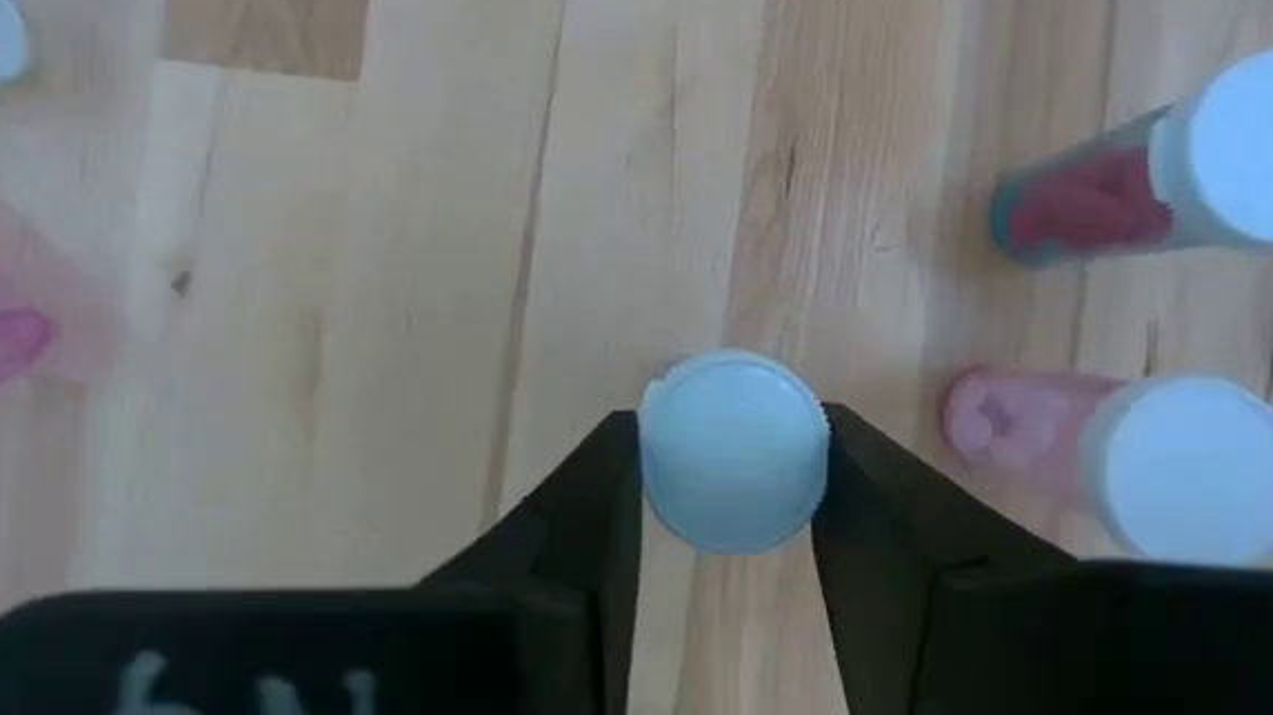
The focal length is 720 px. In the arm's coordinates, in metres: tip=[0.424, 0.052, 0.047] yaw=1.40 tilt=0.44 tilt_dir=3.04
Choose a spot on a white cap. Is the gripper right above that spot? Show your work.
White cap: at (734, 429)
Going straight down, the gripper lands at: (711, 441)
Error right in the picture ≈ 0.003 m
Error up in the picture ≈ 0.002 m
Picture right, in the arm's axes = (cos(yaw), sin(yaw)) = (cos(1.40), sin(1.40)) = (0.170, 0.985)
Picture up, in the arm's axes = (-sin(yaw), cos(yaw)) = (-0.985, 0.170)
Move = error right × picture right + error up × picture up = 0.003 × (0.170, 0.985) + 0.002 × (-0.985, 0.170) = (-0.001, 0.003) m
New position = tip + move = (0.424, 0.052) + (-0.001, 0.003) = (0.423, 0.055) m
Length of the move = √((-0.001)² + 0.003²) = 0.003 m
Lined up (within 0.02 m)? 0.003 < 0.02, so yes
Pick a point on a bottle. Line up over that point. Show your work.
Bottle: at (1163, 449)
Going straight down, the gripper lands at: (711, 441)
Error right in the picture ≈ 0.060 m
Error up in the picture ≈ 0.000 m
Picture right, in the arm's axes = (cos(yaw), sin(yaw)) = (cos(1.40), sin(1.40)) = (0.170, 0.985)
Picture up, in the arm's axes = (-sin(yaw), cos(yaw)) = (-0.985, 0.170)
Move = error right × picture right + error up × picture up = 0.060 × (0.170, 0.985) + 0.000 × (-0.985, 0.170) = (0.010, 0.059) m
New position = tip + move = (0.424, 0.052) + (0.010, 0.059) = (0.434, 0.111) m
Length of the move = √(0.010² + 0.059²) = 0.060 m
Already lined up (within 0.02 m)? 0.060 ≥ 0.02, so no
